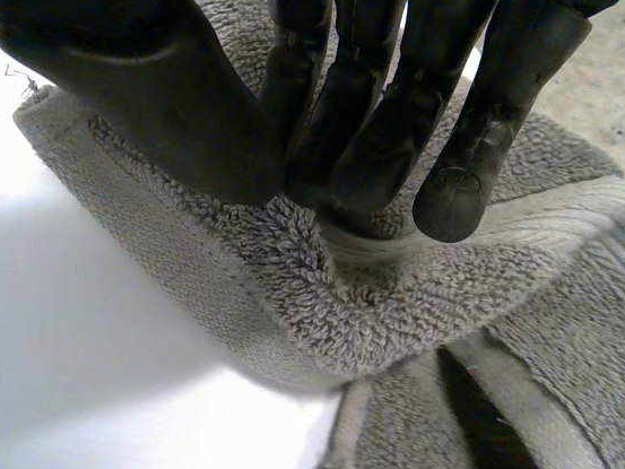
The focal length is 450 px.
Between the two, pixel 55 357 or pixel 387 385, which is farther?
pixel 387 385

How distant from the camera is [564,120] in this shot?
613mm

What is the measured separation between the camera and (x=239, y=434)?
0.123 m

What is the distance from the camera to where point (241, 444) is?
122 mm

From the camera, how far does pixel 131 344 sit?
0.119 m

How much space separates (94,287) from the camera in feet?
0.395

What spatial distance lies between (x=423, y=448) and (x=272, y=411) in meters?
0.053

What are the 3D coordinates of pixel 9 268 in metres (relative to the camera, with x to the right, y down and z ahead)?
(-0.079, 0.009, 0.114)

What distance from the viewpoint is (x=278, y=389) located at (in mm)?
133

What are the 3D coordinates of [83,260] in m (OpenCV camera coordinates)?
(-0.064, 0.007, 0.122)

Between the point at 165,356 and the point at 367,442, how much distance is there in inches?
2.60

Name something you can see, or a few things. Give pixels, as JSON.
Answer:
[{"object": "towel", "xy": [402, 304]}]

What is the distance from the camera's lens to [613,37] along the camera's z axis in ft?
1.857

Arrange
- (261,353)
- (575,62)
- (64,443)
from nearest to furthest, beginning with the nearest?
(64,443) < (261,353) < (575,62)

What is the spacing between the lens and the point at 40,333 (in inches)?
4.39

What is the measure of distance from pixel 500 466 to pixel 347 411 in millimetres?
61

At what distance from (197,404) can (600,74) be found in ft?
2.176

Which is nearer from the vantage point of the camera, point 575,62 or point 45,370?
point 45,370
